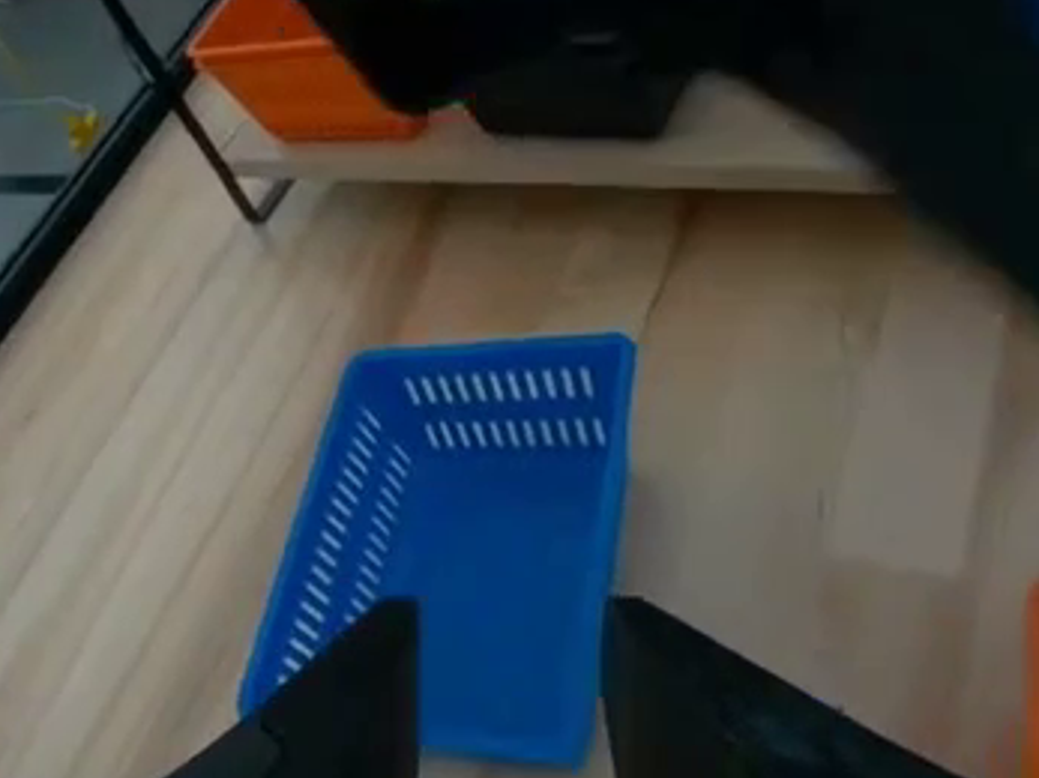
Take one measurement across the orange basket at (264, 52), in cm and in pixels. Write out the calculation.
Actual span ≈ 9.7 cm
Edges: (222, 6), (356, 138)
Span in pixels = √((356 − 222)² + (138 − 6)²) = 188 px
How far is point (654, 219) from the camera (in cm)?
45.3
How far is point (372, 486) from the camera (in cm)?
38.7
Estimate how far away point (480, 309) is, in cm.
45.9
